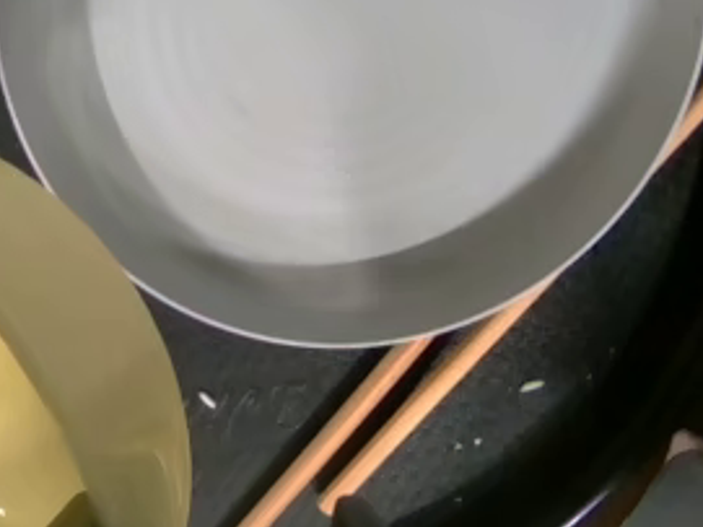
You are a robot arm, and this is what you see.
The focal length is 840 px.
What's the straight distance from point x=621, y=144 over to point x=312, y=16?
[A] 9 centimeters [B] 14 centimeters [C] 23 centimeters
A
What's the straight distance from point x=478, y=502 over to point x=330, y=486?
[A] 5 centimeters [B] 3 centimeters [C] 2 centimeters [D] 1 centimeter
A
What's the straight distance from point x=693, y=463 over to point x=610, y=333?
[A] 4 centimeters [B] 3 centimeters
A
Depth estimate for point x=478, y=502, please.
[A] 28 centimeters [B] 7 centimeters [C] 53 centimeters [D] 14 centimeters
A
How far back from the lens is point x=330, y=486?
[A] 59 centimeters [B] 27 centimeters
B
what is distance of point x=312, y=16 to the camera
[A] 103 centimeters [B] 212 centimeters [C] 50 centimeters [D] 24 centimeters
D
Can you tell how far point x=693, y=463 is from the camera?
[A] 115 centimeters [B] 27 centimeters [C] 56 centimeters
B
